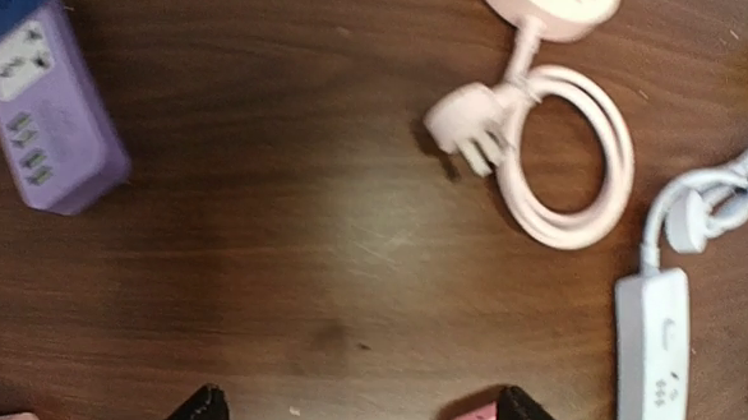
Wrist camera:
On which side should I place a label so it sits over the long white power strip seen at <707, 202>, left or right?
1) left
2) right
2) right
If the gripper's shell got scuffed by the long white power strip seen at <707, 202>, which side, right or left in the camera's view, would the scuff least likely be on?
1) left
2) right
1) left
